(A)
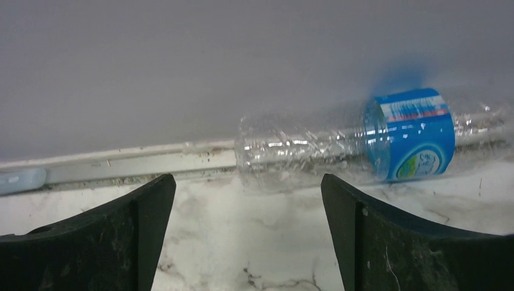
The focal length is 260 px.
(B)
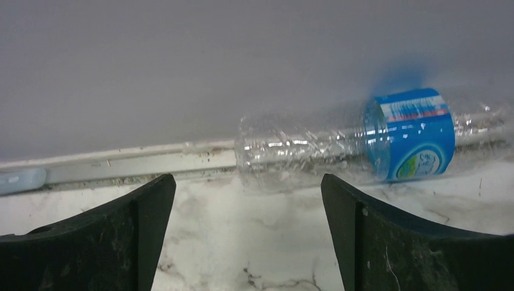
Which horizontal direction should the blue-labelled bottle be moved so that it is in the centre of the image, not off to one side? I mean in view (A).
left

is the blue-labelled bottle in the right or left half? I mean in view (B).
right

